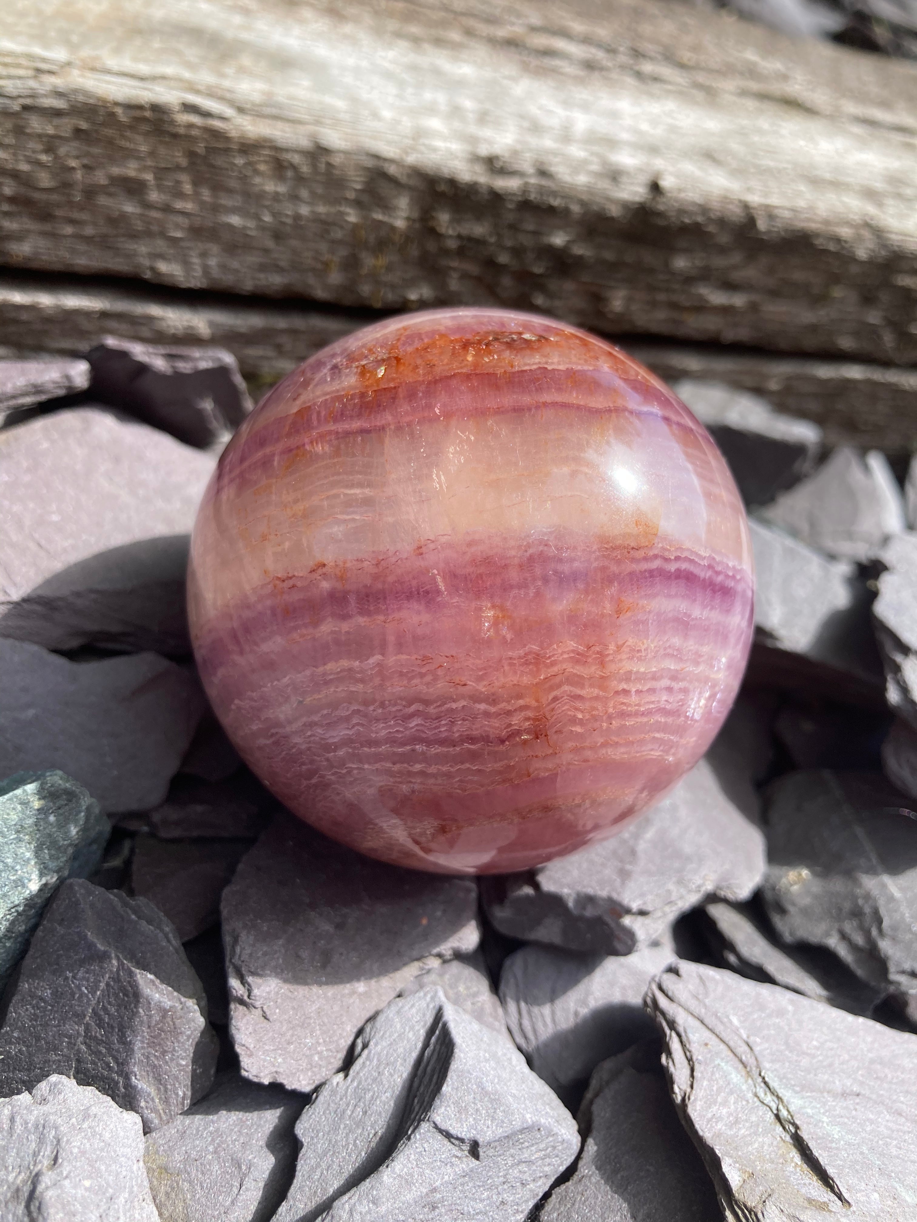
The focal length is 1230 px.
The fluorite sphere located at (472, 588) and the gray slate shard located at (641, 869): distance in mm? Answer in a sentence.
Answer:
Measured in 3D, the distance from the fluorite sphere located at (472, 588) to the gray slate shard located at (641, 869) is 59 millimetres.
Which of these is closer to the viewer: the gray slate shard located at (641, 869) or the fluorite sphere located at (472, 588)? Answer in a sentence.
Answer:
Checking the gray slate shard located at (641, 869) against the fluorite sphere located at (472, 588), the one with less depth is the fluorite sphere.
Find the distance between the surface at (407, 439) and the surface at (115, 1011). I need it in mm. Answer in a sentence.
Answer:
The surface at (407, 439) and the surface at (115, 1011) are 79 millimetres apart.
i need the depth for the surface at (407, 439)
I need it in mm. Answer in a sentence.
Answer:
The surface at (407, 439) appears at a camera distance of 145 millimetres.
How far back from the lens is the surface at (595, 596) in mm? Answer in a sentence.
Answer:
As far as I can tell, the surface at (595, 596) is 144 millimetres from the camera.
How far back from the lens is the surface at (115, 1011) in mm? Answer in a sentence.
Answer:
From the lens, the surface at (115, 1011) is about 153 millimetres away.
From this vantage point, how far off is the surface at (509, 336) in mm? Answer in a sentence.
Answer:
Along the camera's viewing axis, the surface at (509, 336) is 153 millimetres out.
